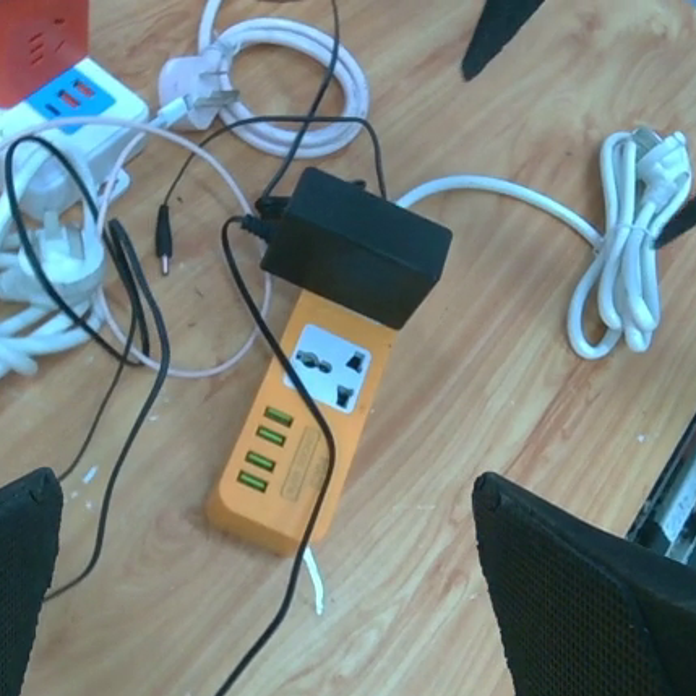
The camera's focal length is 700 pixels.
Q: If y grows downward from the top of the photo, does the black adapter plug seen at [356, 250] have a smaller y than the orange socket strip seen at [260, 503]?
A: yes
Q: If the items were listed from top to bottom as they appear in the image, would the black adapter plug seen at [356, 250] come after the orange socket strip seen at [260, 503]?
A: no
